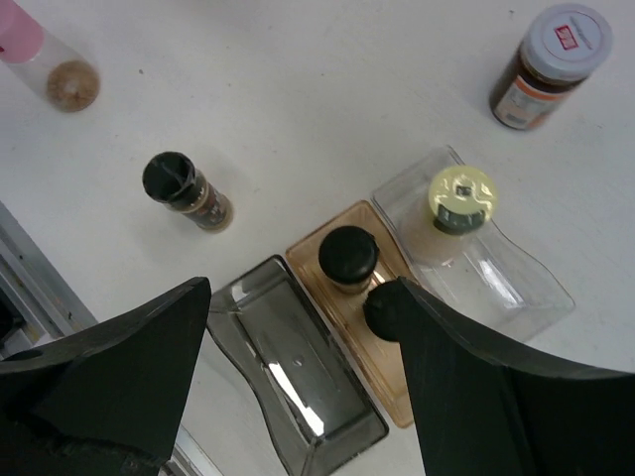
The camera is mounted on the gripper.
What distance separates the surface at <119, 225> from the camera?
Options: 138.8cm | 74.4cm | 39.9cm | 21.4cm
39.9cm
Let me check the distance from the surface at <326, 132> to the surface at <258, 352>.
Options: 22.8cm | 40.2cm
22.8cm
Is the surface at <258, 352> in front of the surface at <80, 351>, as seen from the camera?
Options: Yes | No
No
Where along the depth axis is the surface at <163, 51>, counting from the camera?
Options: 43.5cm | 23.3cm | 81.5cm | 152.5cm
43.5cm
For the surface at <326, 132> and the surface at <527, 93>, which is farther from the camera?
Options: the surface at <326, 132> | the surface at <527, 93>
the surface at <326, 132>
Distance from the surface at <163, 51> to the surface at <168, 366>?
Options: 43.4cm | 65.6cm | 28.7cm | 19.0cm
43.4cm
Distance of the surface at <168, 366> from the lens?
Options: 10.9cm | 23.2cm
10.9cm
How far apart are the surface at <119, 225> and the surface at <80, 351> in real space, point to point?
Options: 56.3cm | 36.0cm
36.0cm
